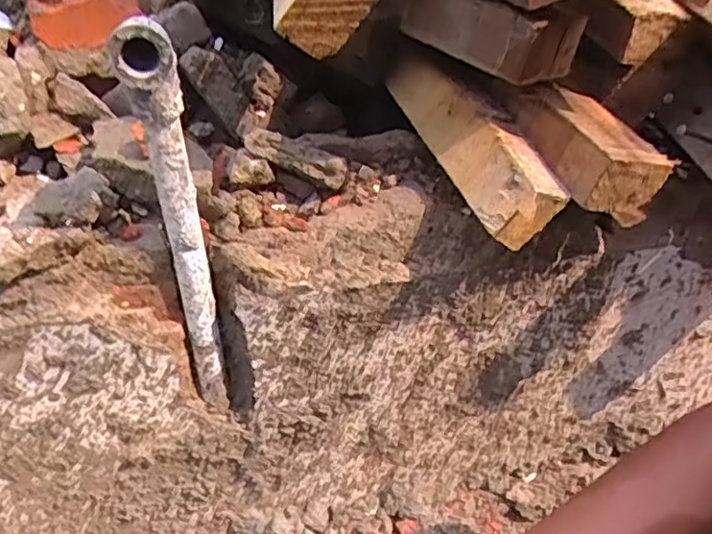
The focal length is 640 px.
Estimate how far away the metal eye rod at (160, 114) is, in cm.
42.3
